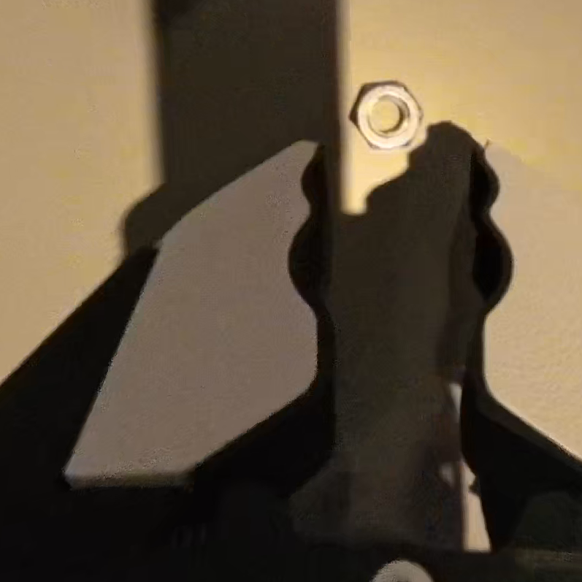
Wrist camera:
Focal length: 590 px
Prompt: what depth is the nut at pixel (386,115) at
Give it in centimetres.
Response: I'd say 15.0 cm.

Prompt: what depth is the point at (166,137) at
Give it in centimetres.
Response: 15.6 cm or so.

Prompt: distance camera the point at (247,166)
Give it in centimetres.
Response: Depth: 15.7 cm.

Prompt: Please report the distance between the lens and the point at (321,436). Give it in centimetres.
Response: Estimated at 8.2 cm.

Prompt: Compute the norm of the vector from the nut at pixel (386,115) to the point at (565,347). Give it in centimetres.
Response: approx 9.5 cm

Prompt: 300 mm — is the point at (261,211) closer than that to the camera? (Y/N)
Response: Y.

